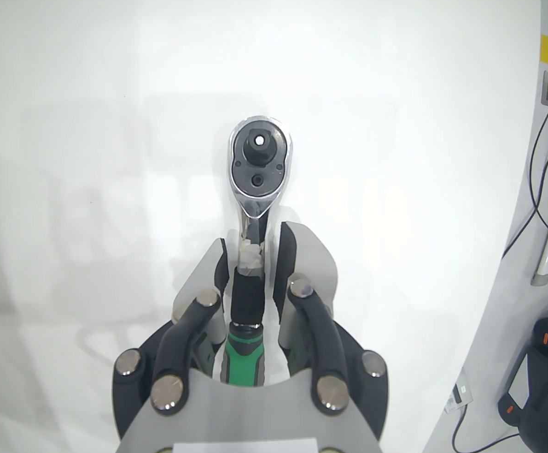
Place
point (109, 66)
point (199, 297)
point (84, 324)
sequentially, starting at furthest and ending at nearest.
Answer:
point (84, 324), point (109, 66), point (199, 297)

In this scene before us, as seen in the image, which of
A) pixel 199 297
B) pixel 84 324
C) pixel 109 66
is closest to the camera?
pixel 199 297

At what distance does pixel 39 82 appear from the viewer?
104 mm

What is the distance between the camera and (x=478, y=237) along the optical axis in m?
0.146

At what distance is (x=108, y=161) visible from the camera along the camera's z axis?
0.386 ft

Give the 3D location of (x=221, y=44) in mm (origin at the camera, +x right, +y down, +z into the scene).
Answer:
(-27, -93, 109)

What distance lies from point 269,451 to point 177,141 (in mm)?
131

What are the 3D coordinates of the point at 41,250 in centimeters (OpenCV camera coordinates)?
(-15.0, 1.6, 12.6)

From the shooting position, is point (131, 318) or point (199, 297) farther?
point (131, 318)

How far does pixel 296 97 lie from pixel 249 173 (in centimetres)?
5.3

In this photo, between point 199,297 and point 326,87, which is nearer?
point 199,297

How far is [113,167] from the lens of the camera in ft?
0.390

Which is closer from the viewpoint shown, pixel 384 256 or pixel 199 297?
pixel 199 297

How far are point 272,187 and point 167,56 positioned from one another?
0.089 m

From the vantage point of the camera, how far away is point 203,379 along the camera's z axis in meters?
0.059

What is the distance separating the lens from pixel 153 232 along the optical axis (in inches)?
5.09

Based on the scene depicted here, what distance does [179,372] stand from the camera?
57mm

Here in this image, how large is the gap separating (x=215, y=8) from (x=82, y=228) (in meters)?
0.144

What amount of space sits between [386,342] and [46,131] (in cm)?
25.5

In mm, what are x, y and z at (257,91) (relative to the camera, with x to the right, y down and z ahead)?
(-10, -70, 116)

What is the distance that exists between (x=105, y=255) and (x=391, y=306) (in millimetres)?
190

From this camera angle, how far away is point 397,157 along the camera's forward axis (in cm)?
13.0

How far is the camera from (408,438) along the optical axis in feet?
0.607
